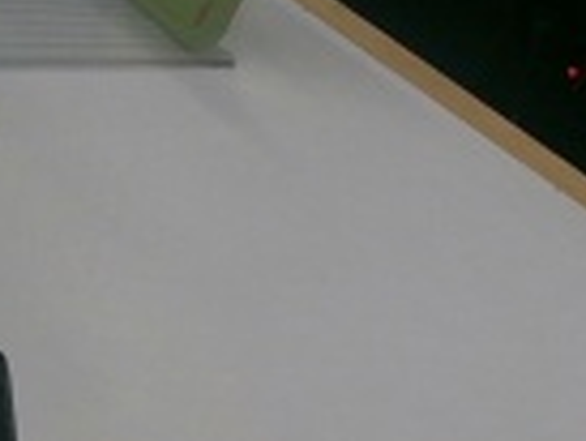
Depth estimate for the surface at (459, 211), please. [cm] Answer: The depth is 43 centimetres.
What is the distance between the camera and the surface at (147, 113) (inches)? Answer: About 16 inches.
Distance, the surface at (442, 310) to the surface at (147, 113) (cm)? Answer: 15 centimetres or so.
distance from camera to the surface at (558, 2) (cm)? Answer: Somewhere near 184 centimetres.
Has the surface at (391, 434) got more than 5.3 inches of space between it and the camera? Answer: yes
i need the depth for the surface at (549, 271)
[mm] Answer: Maybe 407 millimetres.
